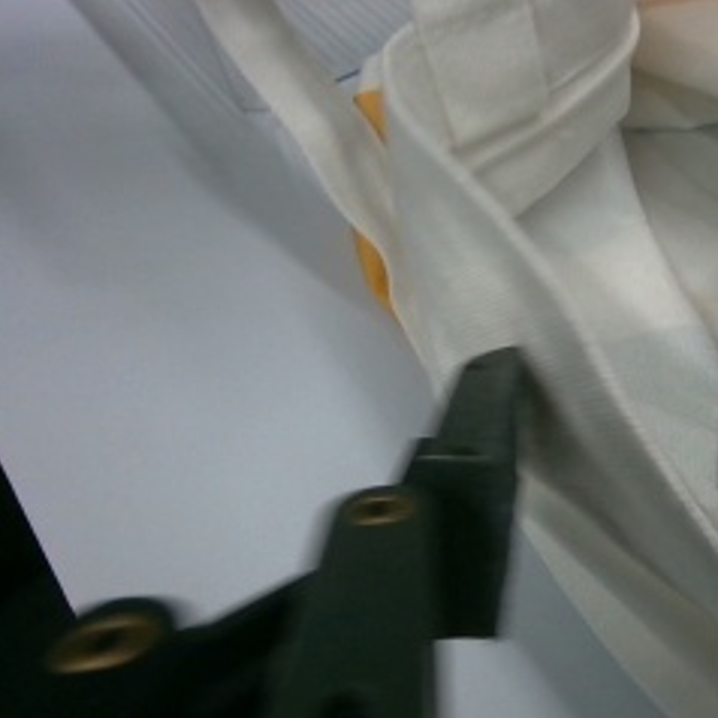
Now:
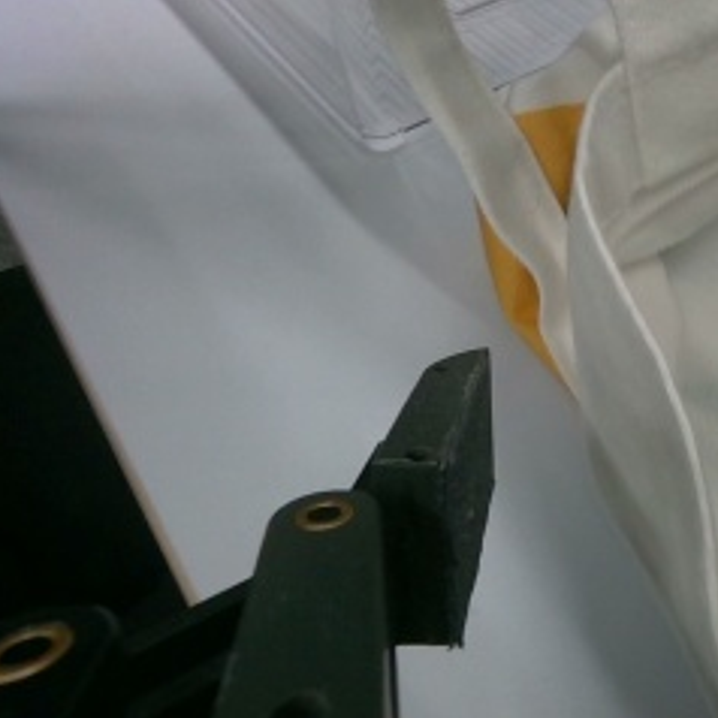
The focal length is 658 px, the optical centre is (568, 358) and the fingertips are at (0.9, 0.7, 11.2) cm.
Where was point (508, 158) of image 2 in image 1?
[350, 138]
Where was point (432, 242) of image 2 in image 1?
[308, 220]
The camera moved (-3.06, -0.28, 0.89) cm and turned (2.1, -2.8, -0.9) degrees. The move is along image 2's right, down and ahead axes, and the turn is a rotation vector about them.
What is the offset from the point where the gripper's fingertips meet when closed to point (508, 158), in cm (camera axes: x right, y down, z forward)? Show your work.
Match in image 1: (350, 138)
Lens distortion: small
Corrected for the turn = (350, 138) rotated by (-2.1, 2.8, 0.9) degrees = (391, 164)
Parallax in x = 391 - 508 = -117 px
Pixels from centre = 391 - 568 = -177 px
Depth = (focal length * move right - pixels from centre * move ahead) / parallax = (658 * (-3.06) - (-177) * 0.89) / (-117) = (-2013.48 - (-157.53)) / (-117) = -1855.95 / (-117) = 15.9 cm
Right of the camera = (x - centre x) * depth / focal length = (508 - 568) * 15.9 / 658 = -1.4 cm
Down from the camera = (y - centre y) * depth / focal length = (158 - 358) * 15.9 / 658 = -4.8 cm
Offset = (right, down, depth) - fingertips = (-1.4, -4.8, 15.9) - (0.9, 0.7, 11.2) = (-2.3, -5.5, 4.7) cm
Is that point where the fingertips would close? no
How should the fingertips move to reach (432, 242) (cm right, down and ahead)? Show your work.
Match in image 1: (308, 220)
Lens distortion: small
Corrected for the turn = (308, 220) rotated by (-2.1, 2.8, 0.9) degrees = (348, 243)
Parallax in x = 348 - 432 = -84 px
Pixels from centre = 348 - 568 = -220 px
Depth = (focal length * move right - pixels from centre * move ahead) / parallax = (658 * (-3.06) - (-220) * 0.89) / (-84) = (-2013.48 - (-195.8)) / (-84) = -1817.68 / (-84) = 21.6 cm
Right of the camera = (x - centre x) * depth / focal length = (432 - 568) * 21.6 / 658 = -4.5 cm
Down from the camera = (y - centre y) * depth / focal length = (242 - 358) * 21.6 / 658 = -3.8 cm
Offset = (right, down, depth) - fingertips = (-4.5, -3.8, 21.6) - (0.9, 0.7, 11.2) = (-5.4, -4.5, 10.4) cm
Is that point where the fingertips would close? no
